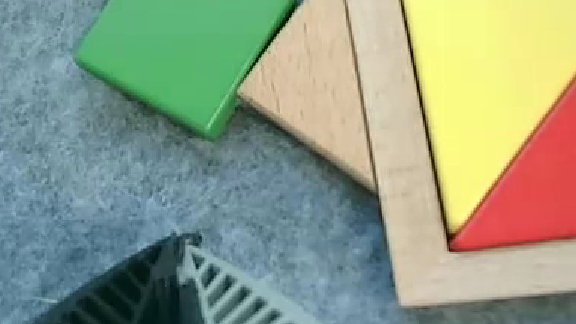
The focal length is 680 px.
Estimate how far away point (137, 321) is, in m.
0.105
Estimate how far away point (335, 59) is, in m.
0.137
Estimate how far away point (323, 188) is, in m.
0.143
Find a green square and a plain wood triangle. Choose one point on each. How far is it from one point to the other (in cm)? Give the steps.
Green square: pixel (188, 20), depth ≈ 14.5 cm
Plain wood triangle: pixel (305, 83), depth ≈ 13.8 cm
Difference in the image plane ≈ 2.8 cm
Depth difference = 14.5 - 13.8 = 0.7 cm
Total distance = sqrt(difference in the image plane^2 + depth difference^2) = sqrt(2.8^2 + 0.7^2) = 2.9 cm
